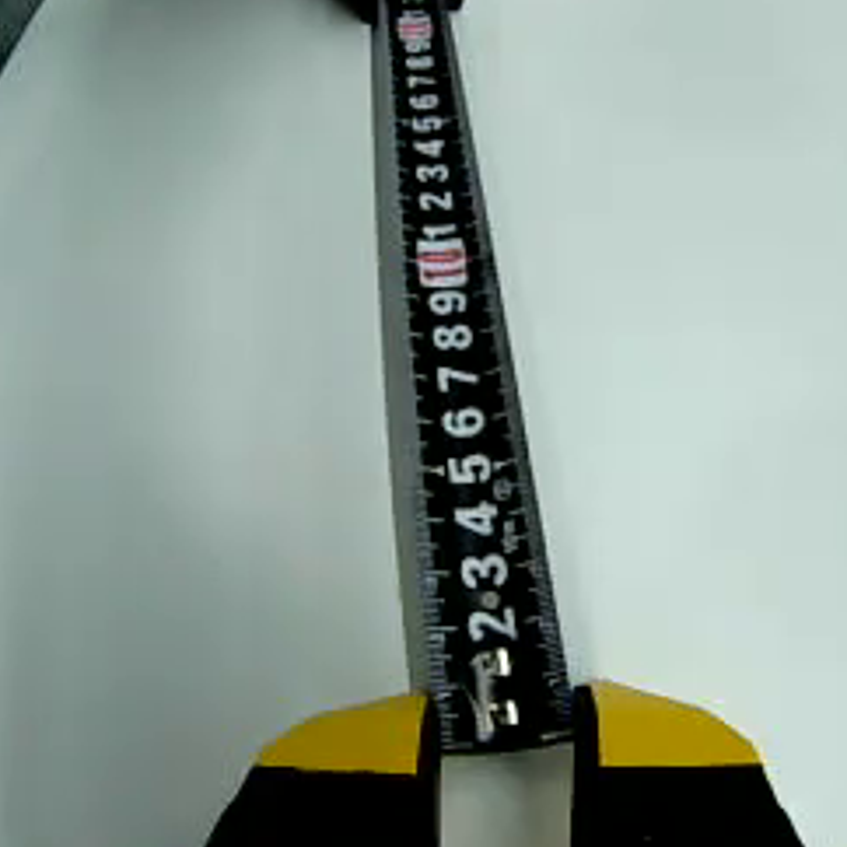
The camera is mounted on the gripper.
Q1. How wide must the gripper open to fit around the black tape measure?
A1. Somewhere near 2.5 cm.

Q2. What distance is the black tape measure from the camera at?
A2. It's about 11.6 cm away.

